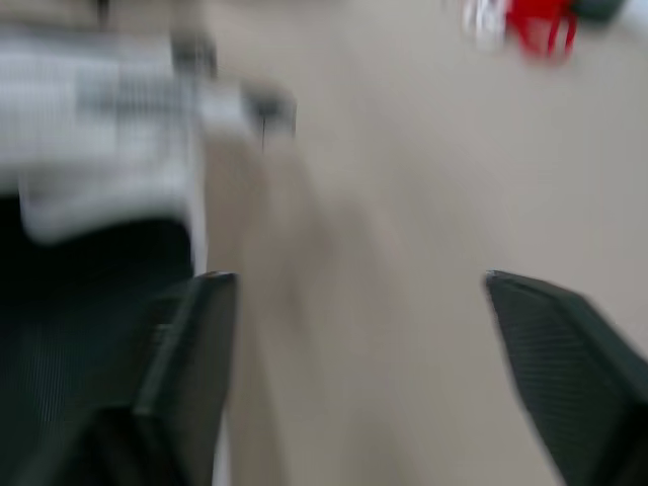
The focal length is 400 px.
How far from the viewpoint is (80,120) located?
0.427 feet

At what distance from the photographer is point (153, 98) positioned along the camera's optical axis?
0.138 meters

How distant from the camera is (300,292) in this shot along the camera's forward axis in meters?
0.162

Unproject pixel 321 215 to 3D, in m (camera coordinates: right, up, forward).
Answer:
(-0.002, 0.015, 0.193)

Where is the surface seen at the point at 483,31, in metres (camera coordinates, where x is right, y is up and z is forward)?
(0.139, 0.188, 0.346)

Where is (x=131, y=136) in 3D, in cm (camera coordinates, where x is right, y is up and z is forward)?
(-6.8, 3.8, 13.7)

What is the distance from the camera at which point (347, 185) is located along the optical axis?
207mm

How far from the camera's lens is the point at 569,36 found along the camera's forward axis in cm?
33.9

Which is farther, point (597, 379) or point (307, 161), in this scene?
point (307, 161)

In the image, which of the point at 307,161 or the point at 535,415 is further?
the point at 307,161

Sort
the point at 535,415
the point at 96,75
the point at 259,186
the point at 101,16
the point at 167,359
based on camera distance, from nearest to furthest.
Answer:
the point at 167,359, the point at 535,415, the point at 96,75, the point at 259,186, the point at 101,16

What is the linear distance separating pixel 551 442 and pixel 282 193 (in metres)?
0.152

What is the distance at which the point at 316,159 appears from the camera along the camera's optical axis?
21.5cm

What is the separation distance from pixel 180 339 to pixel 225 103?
0.113 meters

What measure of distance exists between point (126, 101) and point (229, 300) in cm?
9.0

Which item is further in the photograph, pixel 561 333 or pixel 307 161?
pixel 307 161

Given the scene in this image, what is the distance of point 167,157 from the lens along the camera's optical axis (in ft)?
0.474

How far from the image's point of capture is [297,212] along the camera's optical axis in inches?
7.58

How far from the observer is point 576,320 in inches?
2.68

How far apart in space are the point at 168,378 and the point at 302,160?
17.0 centimetres

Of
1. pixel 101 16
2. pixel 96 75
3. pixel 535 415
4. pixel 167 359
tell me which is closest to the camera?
pixel 167 359

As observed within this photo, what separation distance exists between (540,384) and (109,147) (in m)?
0.143

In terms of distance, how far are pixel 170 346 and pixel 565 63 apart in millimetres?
397
